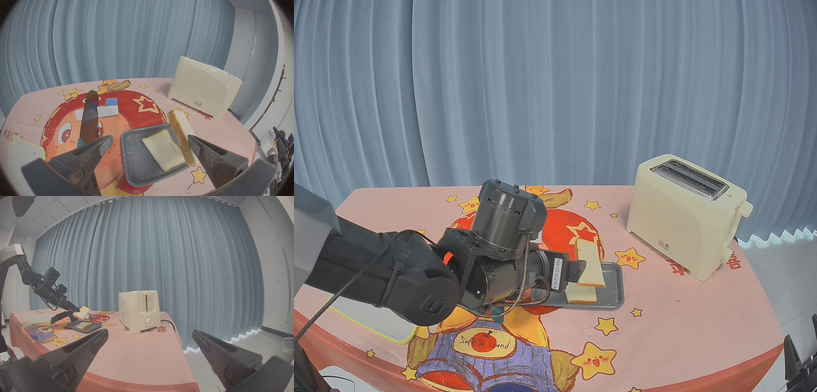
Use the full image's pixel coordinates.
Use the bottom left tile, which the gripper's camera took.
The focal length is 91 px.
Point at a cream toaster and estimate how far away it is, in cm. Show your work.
Pixel: (139, 316)
Edges: (137, 291), (141, 331)
Apparent span = √((141 − 137)² + (331 − 291)²) = 40 px
Real span ≈ 15.1 cm
Depth = focal length × real span / apparent span = 91 × 15.1 / 40 = 34.4 cm
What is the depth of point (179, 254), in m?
1.193
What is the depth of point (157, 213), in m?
1.262
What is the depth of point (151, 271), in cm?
119.9
